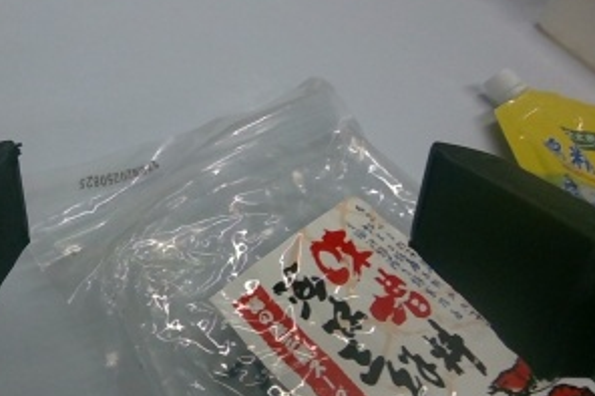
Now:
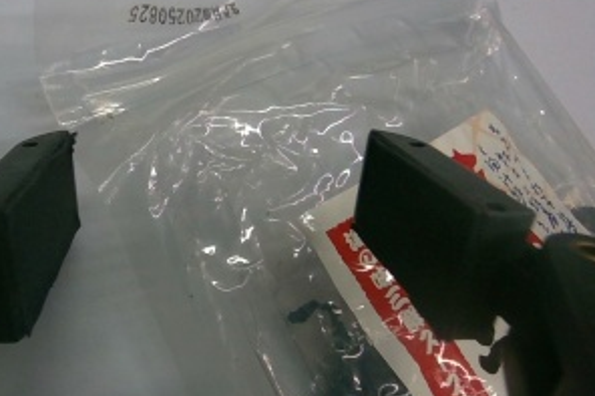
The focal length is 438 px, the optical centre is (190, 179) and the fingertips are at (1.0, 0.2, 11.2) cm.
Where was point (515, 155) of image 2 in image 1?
[379, 224]
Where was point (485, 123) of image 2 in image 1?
[352, 205]
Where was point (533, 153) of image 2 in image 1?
[395, 219]
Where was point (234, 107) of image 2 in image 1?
[154, 232]
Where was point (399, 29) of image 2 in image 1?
[274, 154]
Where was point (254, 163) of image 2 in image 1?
[172, 266]
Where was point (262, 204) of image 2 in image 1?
[182, 294]
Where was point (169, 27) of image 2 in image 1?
[110, 186]
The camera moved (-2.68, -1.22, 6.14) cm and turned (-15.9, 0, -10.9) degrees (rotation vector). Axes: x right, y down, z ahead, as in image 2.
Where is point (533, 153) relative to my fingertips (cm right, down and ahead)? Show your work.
Match in image 1: (395, 219)
Lens distortion: small
Without the rotation = (395, 219) rotated by (15.9, 0, 10.9) degrees = (396, 136)
Disparity in x = 396 − 533 = -137 px
Pixels from centre = 396 − 190 = 206 px
Depth = (focal length × move right − pixels from centre × move ahead) ÷ disparity = (438 × (-2.68) − 206 × 6.14) ÷ (-137) = (-1173.84 − 1264.84) ÷ (-137) = -2438.68 ÷ (-137) = 17.8 cm
Right of the camera = (x − centre x) × depth ÷ focal length = (533 − 190) × 17.8 ÷ 438 = 13.9 cm
Down from the camera = (y − centre y) × depth ÷ focal length = (153 − 179) × 17.8 ÷ 438 = -1.1 cm
From the fingertips = (right, down, depth) − fingertips = (13.9, -1.1, 17.8) − (1.0, 0.2, 11.2) = (12.9, -1.3, 6.6) cm
If I closed now, would that point be between the fingertips? no
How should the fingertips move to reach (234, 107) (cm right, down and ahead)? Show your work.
Match in image 1: (154, 232)
Lens distortion: small
Without the rotation = (154, 232) rotated by (15.9, 0, 10.9) degrees = (156, 102)
Disparity in x = 156 − 234 = -78 px
Pixels from centre = 156 − 190 = -34 px
Depth = (focal length × move right − pixels from centre × move ahead) ÷ disparity = (438 × (-2.68) − (-34) × 6.14) ÷ (-78) = (-1173.84 − (-208.76)) ÷ (-78) = -965.08 ÷ (-78) = 12.4 cm
Right of the camera = (x − centre x) × depth ÷ focal length = (234 − 190) × 12.4 ÷ 438 = 1.2 cm
Down from the camera = (y − centre y) × depth ÷ focal length = (107 − 179) × 12.4 ÷ 438 = -2.0 cm
From the fingertips = (right, down, depth) − fingertips = (1.2, -2.0, 12.4) − (1.0, 0.2, 11.2) = (0.2, -2.2, 1.2) cm
If I closed now, would that point be between the fingertips? no
